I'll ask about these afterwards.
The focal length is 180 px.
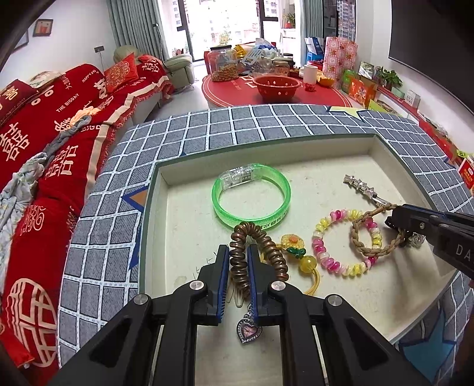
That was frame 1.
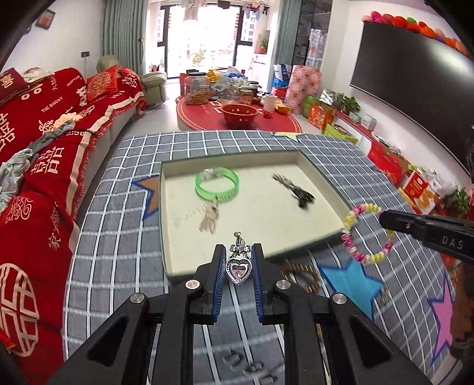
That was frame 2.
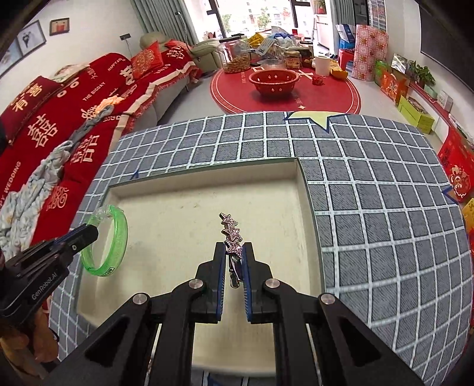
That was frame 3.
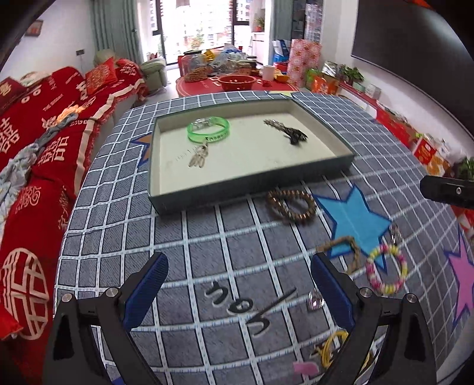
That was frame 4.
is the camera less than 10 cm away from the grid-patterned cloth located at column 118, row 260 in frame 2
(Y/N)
N.

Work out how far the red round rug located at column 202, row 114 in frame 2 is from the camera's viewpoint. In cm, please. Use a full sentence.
From where the picture was taken, the red round rug located at column 202, row 114 in frame 2 is about 87.9 cm away.

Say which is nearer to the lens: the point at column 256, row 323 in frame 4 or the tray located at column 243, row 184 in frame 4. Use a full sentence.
Looking at the point at column 256, row 323 in frame 4 and the tray located at column 243, row 184 in frame 4, what sits nearer the lens is the point at column 256, row 323 in frame 4.

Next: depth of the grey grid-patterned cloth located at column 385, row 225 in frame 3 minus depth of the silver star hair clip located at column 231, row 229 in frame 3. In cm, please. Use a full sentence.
The extra depth of the grey grid-patterned cloth located at column 385, row 225 in frame 3 over the silver star hair clip located at column 231, row 229 in frame 3 is 2.3 cm.

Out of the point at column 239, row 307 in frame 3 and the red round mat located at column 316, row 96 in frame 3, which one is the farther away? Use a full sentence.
Between the point at column 239, row 307 in frame 3 and the red round mat located at column 316, row 96 in frame 3, the greater distance from the camera belongs to the red round mat located at column 316, row 96 in frame 3.

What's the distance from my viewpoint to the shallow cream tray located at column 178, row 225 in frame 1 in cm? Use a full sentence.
The shallow cream tray located at column 178, row 225 in frame 1 sits 17.0 cm from the camera.

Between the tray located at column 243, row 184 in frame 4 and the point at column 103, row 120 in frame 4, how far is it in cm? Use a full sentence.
distance from the point at column 103, row 120 in frame 4 to the tray located at column 243, row 184 in frame 4 is roughly 121.4 cm

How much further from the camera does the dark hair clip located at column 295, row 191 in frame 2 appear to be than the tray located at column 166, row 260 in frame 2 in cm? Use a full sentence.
The difference in camera distance, the dark hair clip located at column 295, row 191 in frame 2 minus the tray located at column 166, row 260 in frame 2, is 13.0 cm.

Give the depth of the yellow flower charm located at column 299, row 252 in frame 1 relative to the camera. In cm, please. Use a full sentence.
The yellow flower charm located at column 299, row 252 in frame 1 is at a depth of 12.9 cm.

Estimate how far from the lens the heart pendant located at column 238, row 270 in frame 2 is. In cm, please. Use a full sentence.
The estimated depth of the heart pendant located at column 238, row 270 in frame 2 from the camera is 11.9 cm.

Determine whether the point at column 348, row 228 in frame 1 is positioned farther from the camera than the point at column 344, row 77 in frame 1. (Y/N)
N.

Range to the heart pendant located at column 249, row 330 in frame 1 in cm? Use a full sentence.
Measured from the camera, the heart pendant located at column 249, row 330 in frame 1 is 10.4 cm away.

